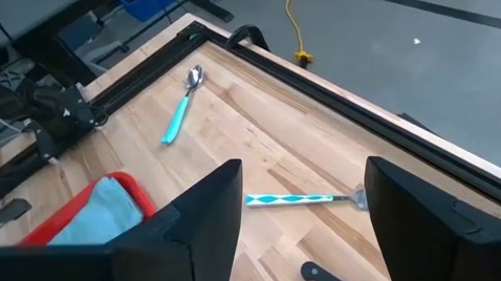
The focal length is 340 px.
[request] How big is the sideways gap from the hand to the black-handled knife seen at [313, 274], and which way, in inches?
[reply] right 1.5 inches
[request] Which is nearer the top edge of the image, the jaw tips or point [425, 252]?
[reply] the jaw tips
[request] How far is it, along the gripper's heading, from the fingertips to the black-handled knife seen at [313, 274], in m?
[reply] 0.200 meters
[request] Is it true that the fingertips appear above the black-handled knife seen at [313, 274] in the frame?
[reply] yes
